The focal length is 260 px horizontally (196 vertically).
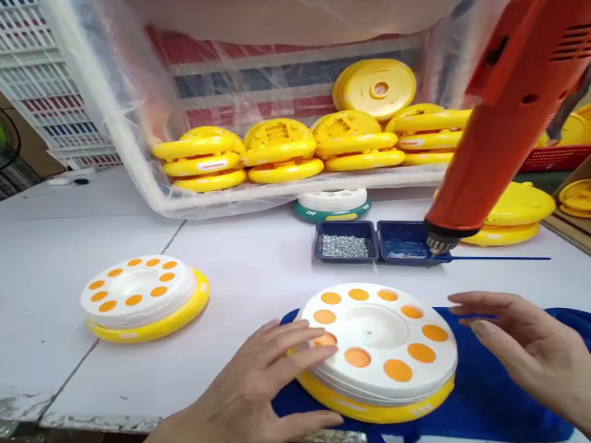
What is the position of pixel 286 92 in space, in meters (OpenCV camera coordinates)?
(-0.032, -0.507, 0.863)

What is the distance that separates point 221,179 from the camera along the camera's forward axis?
0.639 m

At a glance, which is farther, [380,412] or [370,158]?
[370,158]

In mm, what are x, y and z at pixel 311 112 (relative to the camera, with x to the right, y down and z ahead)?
(48, -458, 914)

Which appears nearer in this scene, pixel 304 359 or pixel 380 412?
pixel 304 359

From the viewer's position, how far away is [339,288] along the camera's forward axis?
0.307 m

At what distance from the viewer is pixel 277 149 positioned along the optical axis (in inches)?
23.98

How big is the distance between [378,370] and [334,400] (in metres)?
0.080

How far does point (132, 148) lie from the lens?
1.725ft

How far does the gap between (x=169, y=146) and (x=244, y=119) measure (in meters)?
0.397

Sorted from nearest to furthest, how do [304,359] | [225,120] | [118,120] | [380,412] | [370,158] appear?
1. [304,359]
2. [380,412]
3. [118,120]
4. [370,158]
5. [225,120]

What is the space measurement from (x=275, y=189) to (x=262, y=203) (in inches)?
2.00

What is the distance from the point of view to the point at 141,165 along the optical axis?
546mm

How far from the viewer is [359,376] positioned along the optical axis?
20.0 cm

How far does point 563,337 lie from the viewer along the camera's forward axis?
189mm

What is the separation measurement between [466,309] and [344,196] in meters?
0.389

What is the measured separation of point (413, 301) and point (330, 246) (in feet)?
0.807

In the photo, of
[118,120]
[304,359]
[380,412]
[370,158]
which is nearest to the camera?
[304,359]

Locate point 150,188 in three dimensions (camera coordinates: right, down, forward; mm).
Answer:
(-317, -95, 566)

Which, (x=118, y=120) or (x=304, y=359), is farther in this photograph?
(x=118, y=120)

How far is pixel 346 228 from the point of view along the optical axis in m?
0.548

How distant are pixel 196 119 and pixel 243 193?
1.624ft

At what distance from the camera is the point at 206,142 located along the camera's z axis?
1.924 ft
